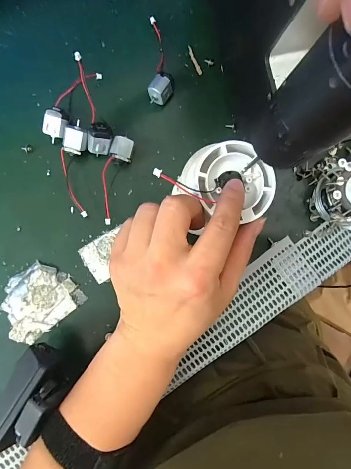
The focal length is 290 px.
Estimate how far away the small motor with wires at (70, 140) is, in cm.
25.2
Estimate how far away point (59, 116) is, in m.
0.24
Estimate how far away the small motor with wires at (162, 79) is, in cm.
26.4
